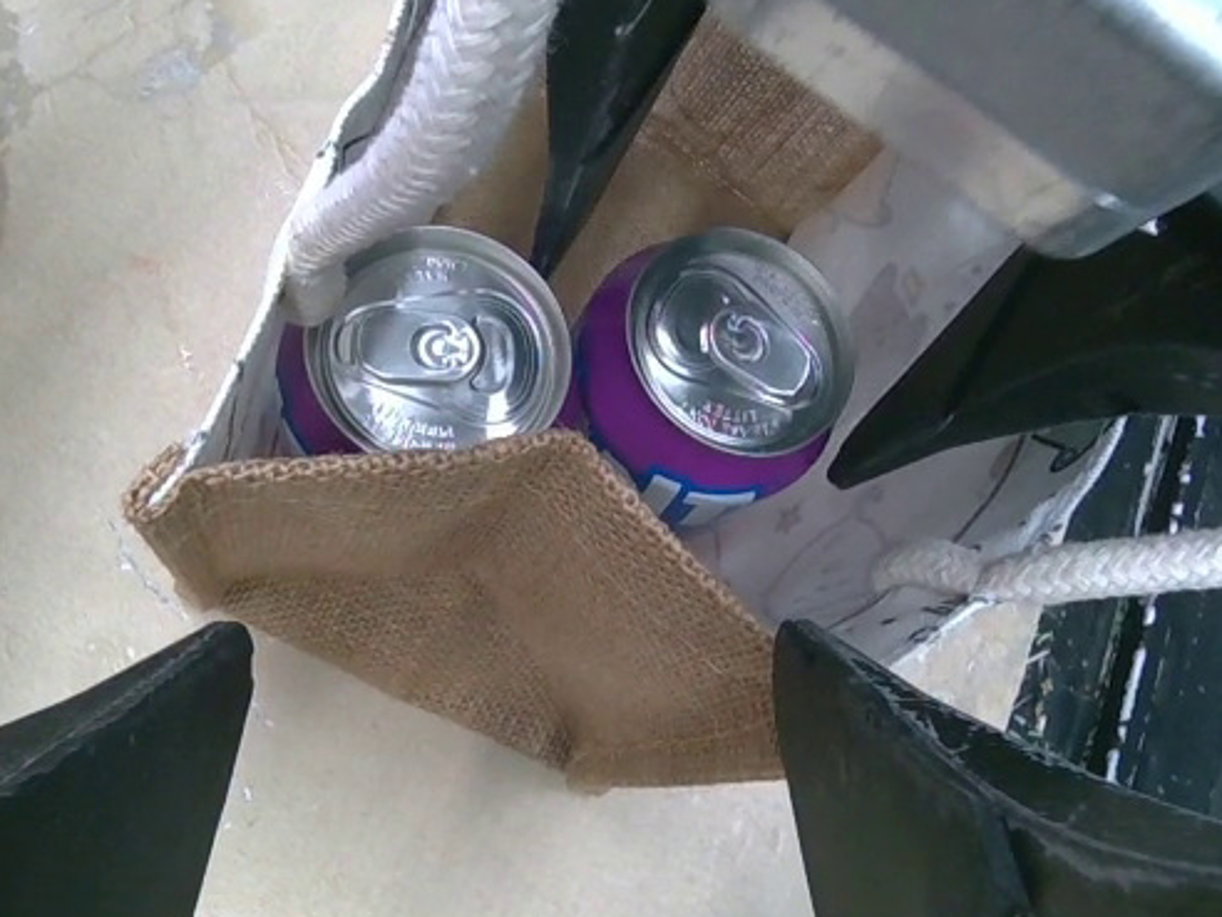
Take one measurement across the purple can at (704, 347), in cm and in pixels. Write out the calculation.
Physical span ≈ 6.0 cm
Endpoints: (660, 246), (769, 494)
Span in the image = √((769 - 660)² + (494 - 246)²) = 271 px
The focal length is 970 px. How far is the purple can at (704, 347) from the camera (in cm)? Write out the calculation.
Depth = focal length × physical span / span in the image = 970 × 6.0 / 271 = 21.5 cm
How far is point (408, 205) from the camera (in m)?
0.13
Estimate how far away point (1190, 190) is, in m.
0.07
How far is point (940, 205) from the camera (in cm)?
24.1
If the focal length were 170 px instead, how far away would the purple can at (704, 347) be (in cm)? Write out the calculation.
Depth = focal length × physical span / span in the image = 170 × 6.0 / 271 = 3.8 cm
